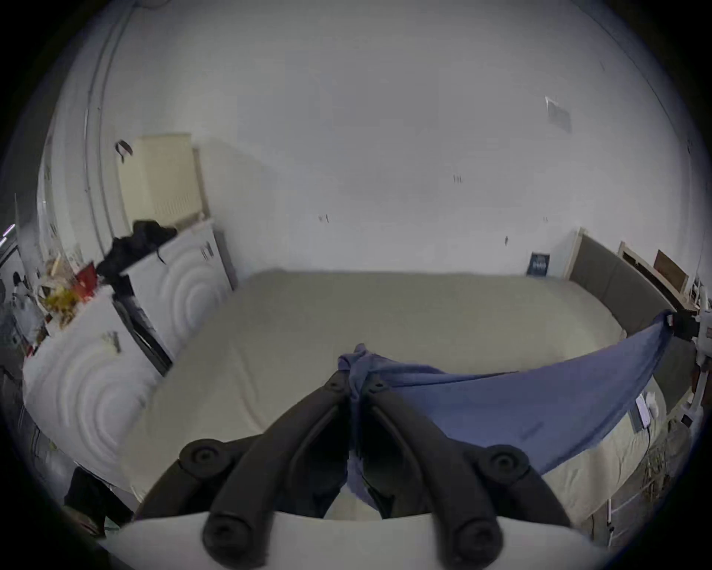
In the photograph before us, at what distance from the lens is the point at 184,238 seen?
2.346ft

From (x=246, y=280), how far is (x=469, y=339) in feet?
3.46

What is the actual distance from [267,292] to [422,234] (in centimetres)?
78.9

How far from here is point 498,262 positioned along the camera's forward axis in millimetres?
1013

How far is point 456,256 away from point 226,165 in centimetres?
132.3

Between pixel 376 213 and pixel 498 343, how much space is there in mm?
757

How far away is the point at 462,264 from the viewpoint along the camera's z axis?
1.04 metres

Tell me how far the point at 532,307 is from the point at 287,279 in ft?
3.83

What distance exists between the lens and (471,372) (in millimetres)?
512

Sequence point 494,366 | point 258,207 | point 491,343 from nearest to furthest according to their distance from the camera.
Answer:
point 494,366 < point 491,343 < point 258,207

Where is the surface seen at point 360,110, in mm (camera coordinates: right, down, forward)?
(16, -764, 709)

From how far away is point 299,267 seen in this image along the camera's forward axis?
3.768 ft

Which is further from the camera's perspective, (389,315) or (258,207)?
(258,207)

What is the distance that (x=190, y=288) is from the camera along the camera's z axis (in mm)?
763

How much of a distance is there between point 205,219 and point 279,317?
793mm

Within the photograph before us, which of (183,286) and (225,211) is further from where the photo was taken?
(225,211)

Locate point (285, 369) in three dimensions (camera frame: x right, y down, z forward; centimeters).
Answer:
(-20.5, 24.0, 55.5)

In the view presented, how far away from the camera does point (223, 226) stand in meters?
1.05

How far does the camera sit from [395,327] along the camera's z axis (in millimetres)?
700

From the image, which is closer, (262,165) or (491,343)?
(491,343)

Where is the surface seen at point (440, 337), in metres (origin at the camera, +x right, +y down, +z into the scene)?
(0.275, 0.169, 0.645)

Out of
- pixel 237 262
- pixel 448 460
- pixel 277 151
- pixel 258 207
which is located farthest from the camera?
pixel 237 262

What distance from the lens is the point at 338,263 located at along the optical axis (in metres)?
1.12
